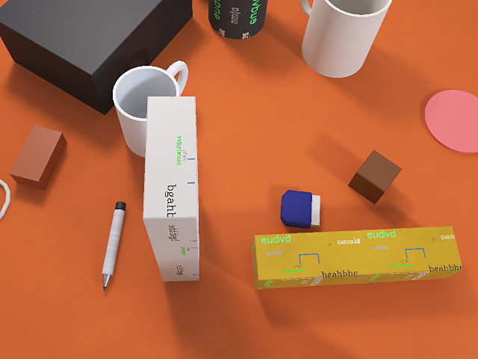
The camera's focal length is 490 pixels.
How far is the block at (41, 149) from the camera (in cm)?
52.2
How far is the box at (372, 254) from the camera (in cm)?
49.2
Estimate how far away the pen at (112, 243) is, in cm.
50.1
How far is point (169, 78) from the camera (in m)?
0.510
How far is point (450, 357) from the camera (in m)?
0.486
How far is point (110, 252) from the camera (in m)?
0.499
